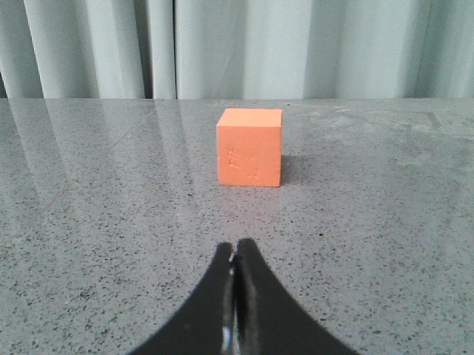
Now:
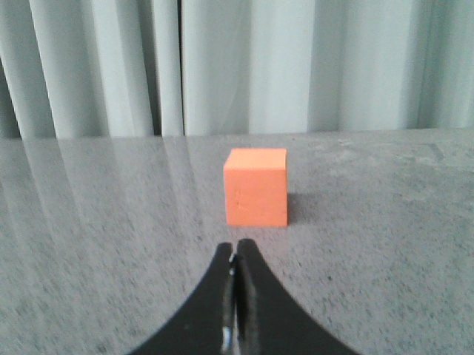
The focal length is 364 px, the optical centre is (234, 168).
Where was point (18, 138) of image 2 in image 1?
[4, 97]
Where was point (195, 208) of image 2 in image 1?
[186, 168]
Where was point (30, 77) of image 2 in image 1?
[16, 32]
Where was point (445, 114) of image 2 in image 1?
[443, 84]
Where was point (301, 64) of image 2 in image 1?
[300, 27]
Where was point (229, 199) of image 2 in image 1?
[221, 157]
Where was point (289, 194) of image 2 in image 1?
[282, 156]
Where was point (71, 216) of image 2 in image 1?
[57, 172]
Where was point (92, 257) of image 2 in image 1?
[78, 210]
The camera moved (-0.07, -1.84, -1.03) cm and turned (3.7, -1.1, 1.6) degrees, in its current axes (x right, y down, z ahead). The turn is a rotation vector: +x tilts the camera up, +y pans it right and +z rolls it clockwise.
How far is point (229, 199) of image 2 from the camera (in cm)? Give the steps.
Match in image 1: (221, 157)
Lens distortion: small
Without the rotation = (221, 157) rotated by (-3.7, 1.1, -1.6) degrees = (228, 181)
Disparity in y = 181 - 199 = -18 px
Pixels from centre = 181 - 168 = 13 px
Depth = (focal length × move down - pixels from centre × move ahead) / disparity = (364 × (-1.84) - 13 × (-1.03)) / (-18) = (-669.76 - (-13.39)) / (-18) = -656.37 / (-18) = 36.5 cm
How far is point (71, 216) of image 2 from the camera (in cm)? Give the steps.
Match in image 1: (57, 172)
Lens distortion: small
Without the rotation = (57, 172) rotated by (-3.7, 1.1, -1.6) degrees = (66, 200)
Disparity in y = 200 - 216 = -16 px
Pixels from centre = 200 - 168 = 32 px
Depth = (focal length × move down - pixels from centre × move ahead) / disparity = (364 × (-1.84) - 32 × (-1.03)) / (-16) = (-669.76 - (-32.96)) / (-16) = -636.8 / (-16) = 39.8 cm
